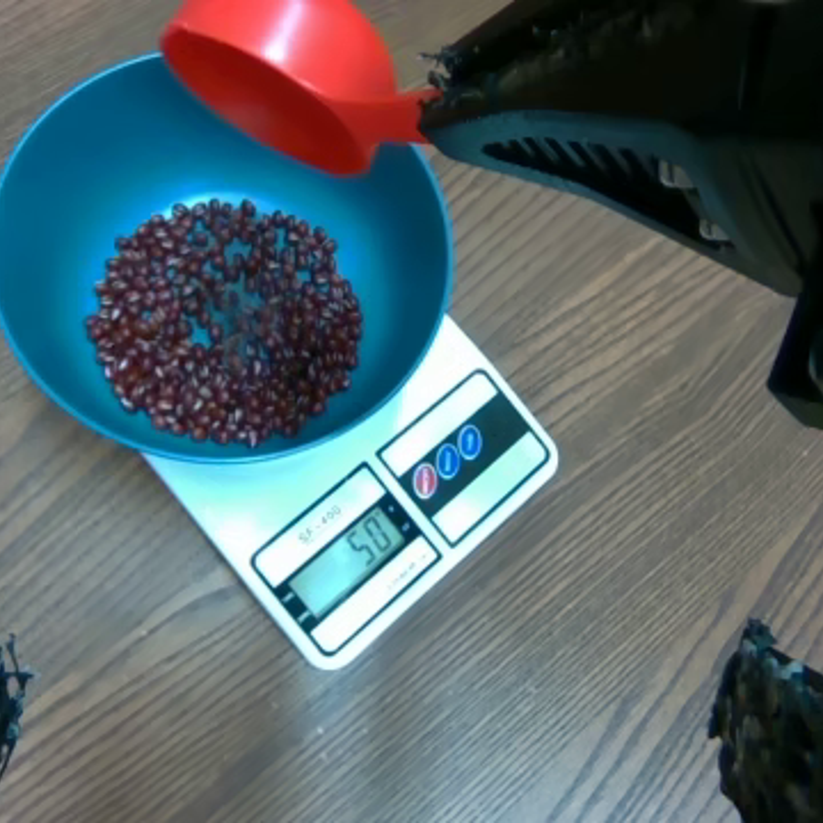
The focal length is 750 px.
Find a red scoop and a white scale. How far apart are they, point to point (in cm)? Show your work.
Red scoop: at (282, 60), depth ≈ 17.3 cm
White scale: at (341, 524), depth ≈ 32.7 cm
Offset across the image ≈ 13.2 cm
Depth offset = 32.7 − 17.3 = 15.4 cm
Straight-line distance = √(offset across the image² + depth offset²) = √(13.2² + 15.4²) = 20.3 cm
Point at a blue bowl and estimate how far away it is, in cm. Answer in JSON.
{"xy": [129, 152], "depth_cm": 30.7}
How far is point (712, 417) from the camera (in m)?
0.390
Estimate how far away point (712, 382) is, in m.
0.395
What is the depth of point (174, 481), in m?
0.321
